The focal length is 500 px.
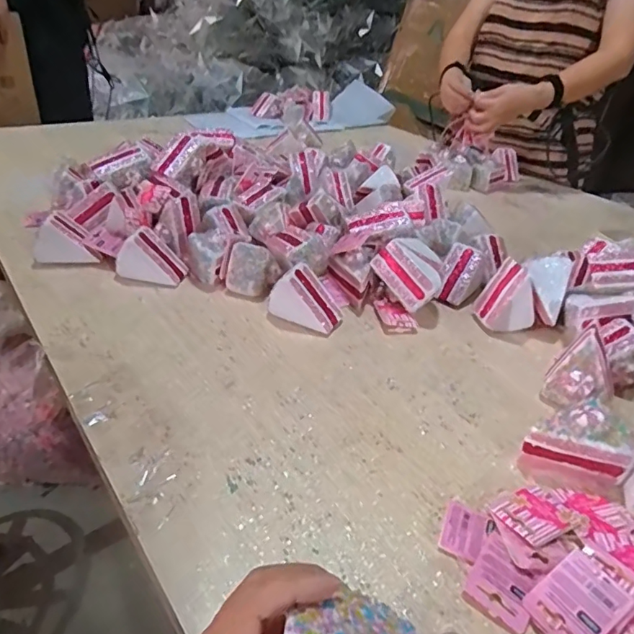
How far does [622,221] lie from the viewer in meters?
1.116

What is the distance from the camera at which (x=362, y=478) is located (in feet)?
1.503

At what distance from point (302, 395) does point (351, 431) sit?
69 mm

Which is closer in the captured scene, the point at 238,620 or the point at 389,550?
the point at 238,620

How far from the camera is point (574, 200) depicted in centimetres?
121.0

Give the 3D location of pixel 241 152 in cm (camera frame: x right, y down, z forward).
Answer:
(-15.5, -33.8, 100.3)

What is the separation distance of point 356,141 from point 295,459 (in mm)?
1286

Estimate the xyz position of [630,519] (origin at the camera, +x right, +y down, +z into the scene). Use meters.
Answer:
(0.264, 0.171, 0.433)

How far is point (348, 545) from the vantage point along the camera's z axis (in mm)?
404

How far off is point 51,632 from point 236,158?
104.9 cm

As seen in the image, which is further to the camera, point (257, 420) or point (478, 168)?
point (478, 168)

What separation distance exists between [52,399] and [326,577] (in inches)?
41.83

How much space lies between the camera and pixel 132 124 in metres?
1.425

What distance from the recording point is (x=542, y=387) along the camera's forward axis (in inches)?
23.15

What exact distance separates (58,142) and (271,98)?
67.0 centimetres

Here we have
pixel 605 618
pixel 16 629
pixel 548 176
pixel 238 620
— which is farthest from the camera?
pixel 548 176

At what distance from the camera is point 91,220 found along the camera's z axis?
2.560ft

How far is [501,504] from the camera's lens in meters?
0.438

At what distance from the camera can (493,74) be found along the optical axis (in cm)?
137.6

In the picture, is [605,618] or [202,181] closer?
[605,618]

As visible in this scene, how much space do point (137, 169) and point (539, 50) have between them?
1.108 meters

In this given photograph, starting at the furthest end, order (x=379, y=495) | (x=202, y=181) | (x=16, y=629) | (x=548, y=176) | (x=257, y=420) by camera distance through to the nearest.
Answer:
(x=548, y=176), (x=16, y=629), (x=202, y=181), (x=257, y=420), (x=379, y=495)

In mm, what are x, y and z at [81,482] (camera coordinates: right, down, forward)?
(-600, 418, 1262)
